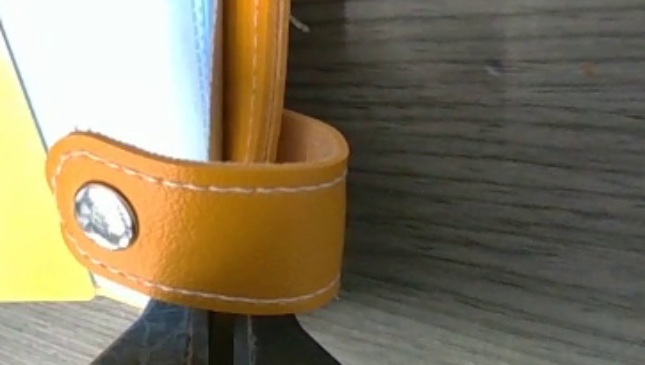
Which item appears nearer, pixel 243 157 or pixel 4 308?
pixel 243 157

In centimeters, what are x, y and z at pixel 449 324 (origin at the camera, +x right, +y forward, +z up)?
(2.1, 12.9, -2.3)

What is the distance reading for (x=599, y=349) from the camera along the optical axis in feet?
0.380

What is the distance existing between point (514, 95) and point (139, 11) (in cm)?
5.6

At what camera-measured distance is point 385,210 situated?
12.6 centimetres

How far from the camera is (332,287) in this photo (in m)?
0.111

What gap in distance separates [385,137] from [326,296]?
0.026 metres

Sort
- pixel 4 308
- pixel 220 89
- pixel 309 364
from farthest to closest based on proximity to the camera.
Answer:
pixel 4 308
pixel 220 89
pixel 309 364

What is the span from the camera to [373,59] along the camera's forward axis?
11.4 centimetres

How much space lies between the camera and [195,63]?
114 millimetres

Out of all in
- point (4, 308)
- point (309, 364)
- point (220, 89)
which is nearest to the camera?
point (309, 364)

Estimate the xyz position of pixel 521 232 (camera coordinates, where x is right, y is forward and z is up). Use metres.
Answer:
(0.028, 0.114, -0.007)

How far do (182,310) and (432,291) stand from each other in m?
0.042

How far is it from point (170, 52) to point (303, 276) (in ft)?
0.132

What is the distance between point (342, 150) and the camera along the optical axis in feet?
0.353

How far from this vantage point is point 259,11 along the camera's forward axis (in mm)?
109

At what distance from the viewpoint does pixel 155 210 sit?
100 millimetres

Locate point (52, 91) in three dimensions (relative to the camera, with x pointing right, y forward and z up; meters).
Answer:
(-0.049, 0.136, 0.017)

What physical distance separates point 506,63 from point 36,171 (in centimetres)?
9.4

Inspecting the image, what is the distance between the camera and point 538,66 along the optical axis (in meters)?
0.102

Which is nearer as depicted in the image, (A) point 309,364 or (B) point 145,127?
(A) point 309,364

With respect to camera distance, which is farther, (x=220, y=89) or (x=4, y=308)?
(x=4, y=308)

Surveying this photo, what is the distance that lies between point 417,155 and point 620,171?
0.093 ft
